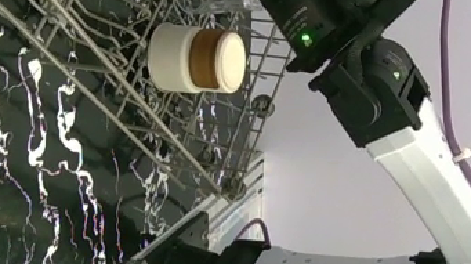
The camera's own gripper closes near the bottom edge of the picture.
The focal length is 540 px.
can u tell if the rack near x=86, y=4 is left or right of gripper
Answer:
left
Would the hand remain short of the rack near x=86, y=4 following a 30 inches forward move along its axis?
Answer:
No
